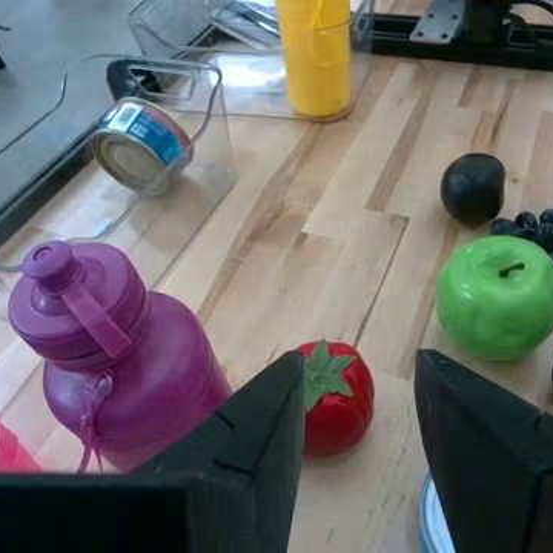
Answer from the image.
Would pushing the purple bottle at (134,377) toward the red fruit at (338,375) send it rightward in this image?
yes
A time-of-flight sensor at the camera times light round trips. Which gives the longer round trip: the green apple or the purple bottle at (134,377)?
the green apple
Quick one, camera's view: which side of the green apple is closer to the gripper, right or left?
left
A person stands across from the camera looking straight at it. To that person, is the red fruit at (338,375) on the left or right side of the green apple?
right
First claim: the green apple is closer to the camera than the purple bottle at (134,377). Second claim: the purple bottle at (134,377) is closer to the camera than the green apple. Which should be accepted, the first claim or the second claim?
the second claim
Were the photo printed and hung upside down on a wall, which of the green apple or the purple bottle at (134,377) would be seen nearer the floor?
the green apple
